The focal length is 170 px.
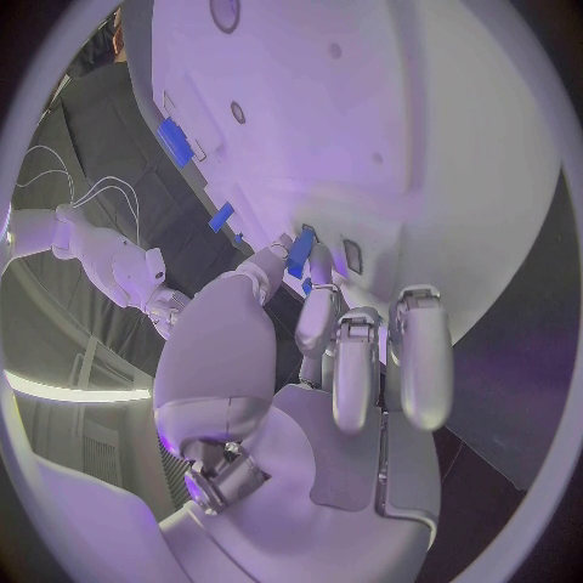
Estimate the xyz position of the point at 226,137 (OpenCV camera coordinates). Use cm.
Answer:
(-6.0, -11.2, 11.6)

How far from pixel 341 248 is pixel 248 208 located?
143 mm

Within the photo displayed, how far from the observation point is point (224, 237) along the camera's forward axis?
100.9 cm

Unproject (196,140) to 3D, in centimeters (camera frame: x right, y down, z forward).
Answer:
(-8.9, -11.2, 11.0)

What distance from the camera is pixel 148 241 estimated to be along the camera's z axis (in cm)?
69.7

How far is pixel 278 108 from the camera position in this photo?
57 millimetres

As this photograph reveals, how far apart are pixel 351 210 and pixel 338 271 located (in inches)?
2.02

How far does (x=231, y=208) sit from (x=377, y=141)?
0.203 m

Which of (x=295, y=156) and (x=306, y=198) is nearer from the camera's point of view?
(x=295, y=156)

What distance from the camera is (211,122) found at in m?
0.108

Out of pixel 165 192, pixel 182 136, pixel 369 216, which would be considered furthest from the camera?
pixel 165 192

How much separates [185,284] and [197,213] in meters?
0.369

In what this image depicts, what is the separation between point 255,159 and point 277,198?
0.109 ft

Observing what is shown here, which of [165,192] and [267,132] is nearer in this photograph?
[267,132]

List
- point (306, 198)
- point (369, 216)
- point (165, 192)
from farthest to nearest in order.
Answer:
point (165, 192)
point (306, 198)
point (369, 216)

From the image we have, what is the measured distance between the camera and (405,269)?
0.078m

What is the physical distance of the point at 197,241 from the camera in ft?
2.952

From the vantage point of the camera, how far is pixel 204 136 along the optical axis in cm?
11.2

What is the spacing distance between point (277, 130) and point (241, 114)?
0.106 ft

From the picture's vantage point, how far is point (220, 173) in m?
0.186

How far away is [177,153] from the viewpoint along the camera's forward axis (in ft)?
0.536

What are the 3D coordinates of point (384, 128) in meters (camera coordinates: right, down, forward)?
(0.028, -0.041, 0.037)
